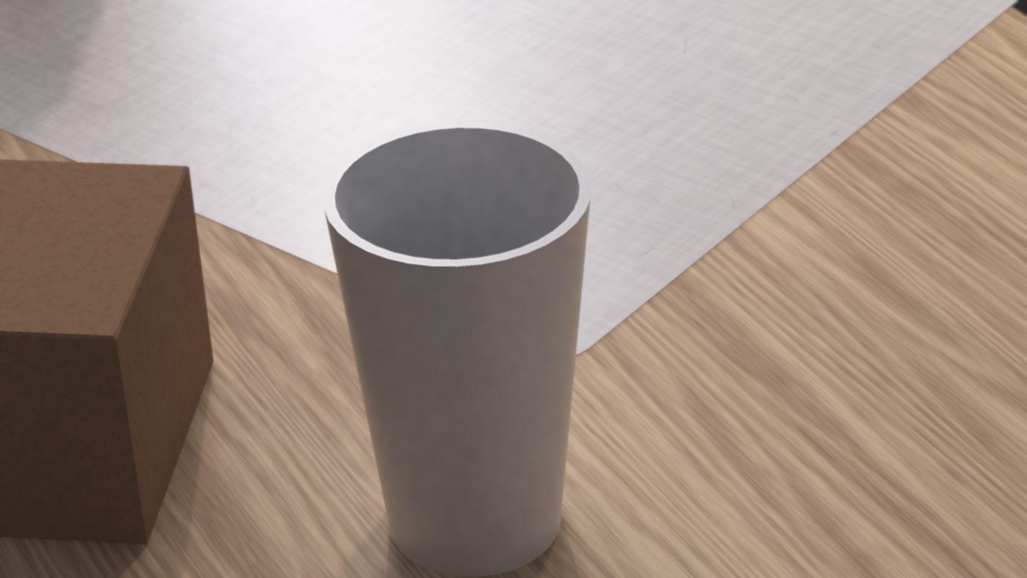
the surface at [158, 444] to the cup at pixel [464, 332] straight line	4.8 in
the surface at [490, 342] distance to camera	24.7 in
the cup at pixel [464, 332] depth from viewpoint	24.6 in
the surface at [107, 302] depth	26.3 in
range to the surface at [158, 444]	27.7 in
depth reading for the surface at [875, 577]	26.6 in
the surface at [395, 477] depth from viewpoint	26.3 in
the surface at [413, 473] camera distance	26.0 in
